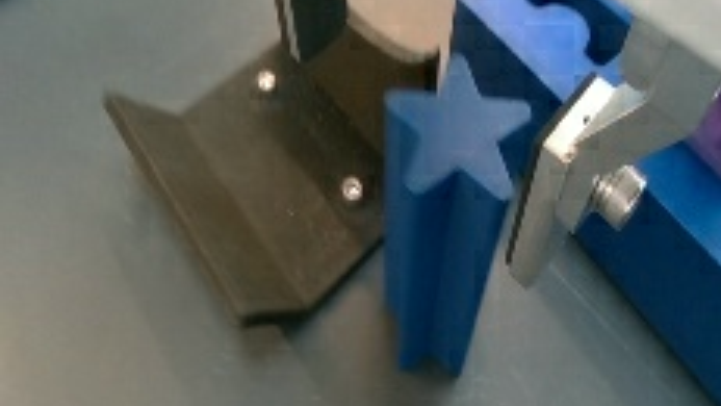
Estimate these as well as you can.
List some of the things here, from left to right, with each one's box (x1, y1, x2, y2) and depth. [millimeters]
black metal bracket: [106, 16, 437, 325], 248 mm
blue star-shaped block: [387, 56, 531, 375], 137 mm

